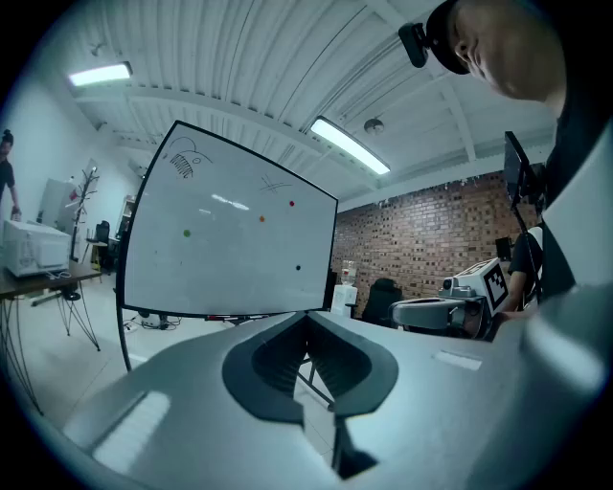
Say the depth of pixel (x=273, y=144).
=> around 2.08 meters
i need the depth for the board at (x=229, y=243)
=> around 0.65 meters
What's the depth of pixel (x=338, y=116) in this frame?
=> around 1.42 meters
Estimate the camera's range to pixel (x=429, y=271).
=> around 1.57 meters
